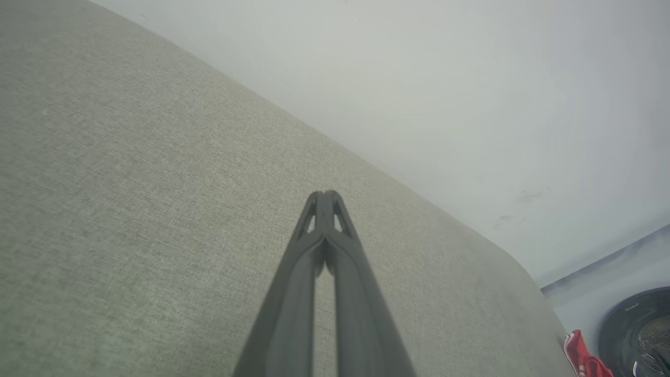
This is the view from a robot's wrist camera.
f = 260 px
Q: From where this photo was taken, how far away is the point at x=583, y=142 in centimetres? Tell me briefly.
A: The depth at the point at x=583, y=142 is 67.0 cm.
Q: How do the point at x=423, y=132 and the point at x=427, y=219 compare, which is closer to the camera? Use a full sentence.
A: From the camera's viewpoint, the closer of the point at x=423, y=132 and the point at x=427, y=219 is the point at x=427, y=219.
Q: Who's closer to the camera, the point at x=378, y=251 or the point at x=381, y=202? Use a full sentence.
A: In the depth comparison of the point at x=378, y=251 and the point at x=381, y=202, the closer one is the point at x=378, y=251.
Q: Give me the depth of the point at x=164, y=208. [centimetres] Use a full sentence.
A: The point at x=164, y=208 lies at roughly 18.3 cm from the camera.
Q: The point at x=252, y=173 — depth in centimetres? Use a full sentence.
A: The camera is separated from the point at x=252, y=173 by 26.0 cm.
